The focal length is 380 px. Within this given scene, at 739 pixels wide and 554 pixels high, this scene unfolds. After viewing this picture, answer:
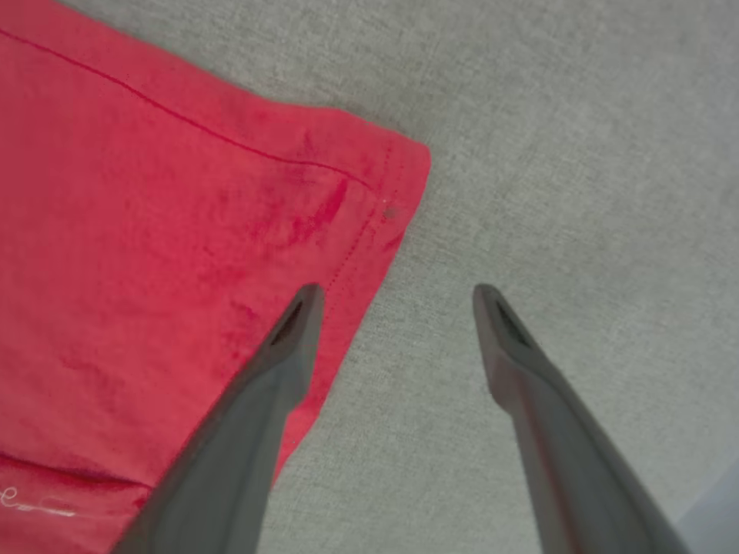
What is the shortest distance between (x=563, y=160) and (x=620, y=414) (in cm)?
13.5

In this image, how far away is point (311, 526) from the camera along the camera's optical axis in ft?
0.643

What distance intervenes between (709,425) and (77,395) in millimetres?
309

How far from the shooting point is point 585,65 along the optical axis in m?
0.127

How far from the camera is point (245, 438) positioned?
6.7 cm

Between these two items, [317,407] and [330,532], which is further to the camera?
[330,532]

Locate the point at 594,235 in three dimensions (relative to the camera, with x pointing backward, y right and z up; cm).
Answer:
(-14.7, 9.1, 1.7)

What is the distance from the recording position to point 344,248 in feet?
0.448

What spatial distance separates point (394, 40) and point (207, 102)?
6.2 centimetres

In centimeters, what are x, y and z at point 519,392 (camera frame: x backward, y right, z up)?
(-7.6, 3.1, -2.4)

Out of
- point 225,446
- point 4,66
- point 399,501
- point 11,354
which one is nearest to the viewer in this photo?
point 225,446

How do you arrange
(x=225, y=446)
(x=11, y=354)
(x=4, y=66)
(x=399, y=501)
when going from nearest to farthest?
(x=225, y=446) → (x=4, y=66) → (x=11, y=354) → (x=399, y=501)

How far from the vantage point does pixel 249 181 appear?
12.7cm

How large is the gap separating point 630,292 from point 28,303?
23.6cm

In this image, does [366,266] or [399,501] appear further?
[399,501]

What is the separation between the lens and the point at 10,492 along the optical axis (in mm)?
156

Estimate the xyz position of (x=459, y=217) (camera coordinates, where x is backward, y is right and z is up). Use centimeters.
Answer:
(-13.9, 3.4, 2.2)

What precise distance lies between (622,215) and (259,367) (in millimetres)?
147

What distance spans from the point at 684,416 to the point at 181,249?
256 mm

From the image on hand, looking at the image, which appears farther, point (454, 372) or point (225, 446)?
point (454, 372)

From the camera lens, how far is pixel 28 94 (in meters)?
0.113

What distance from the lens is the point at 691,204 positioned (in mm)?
147

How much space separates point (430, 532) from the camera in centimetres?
20.4
